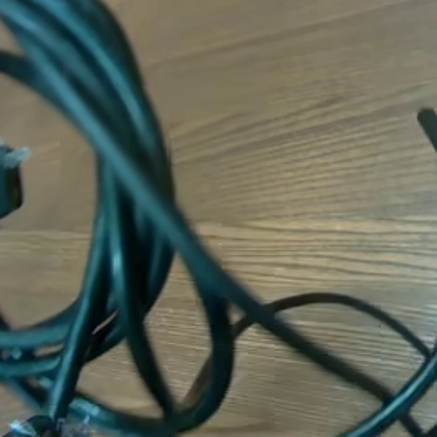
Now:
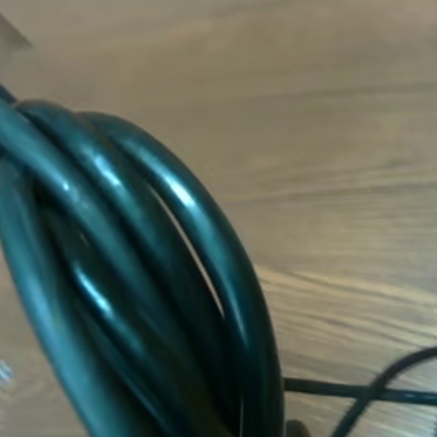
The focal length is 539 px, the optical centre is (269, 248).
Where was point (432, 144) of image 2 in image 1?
[365, 76]
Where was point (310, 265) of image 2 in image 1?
[261, 214]
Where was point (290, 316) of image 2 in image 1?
[248, 267]
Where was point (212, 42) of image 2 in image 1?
[135, 7]
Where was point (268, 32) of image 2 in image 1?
out of view
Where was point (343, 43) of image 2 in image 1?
out of view
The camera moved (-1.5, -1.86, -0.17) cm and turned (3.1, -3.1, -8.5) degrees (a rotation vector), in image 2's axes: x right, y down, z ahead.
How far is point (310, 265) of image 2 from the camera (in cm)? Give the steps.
In image 1: (261, 214)
Lens distortion: small
With the camera's turn undone = (261, 214) rotated by (-3.1, 3.1, 8.5) degrees = (293, 244)
Shift in y = 244 - 265 = -21 px
Pixels from centre = 244 - 248 = -4 px
Depth = (focal length · move down - pixels from centre · move ahead) / shift = (539 · (-1.86) - (-4) · (-0.17)) / (-21) = (-1002.54 - 0.68) / (-21) = -1003.22 / (-21) = 47.8 cm
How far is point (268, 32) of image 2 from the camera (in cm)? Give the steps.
In image 1: out of view, so can't triangulate
Depth ≈ 67.1 cm
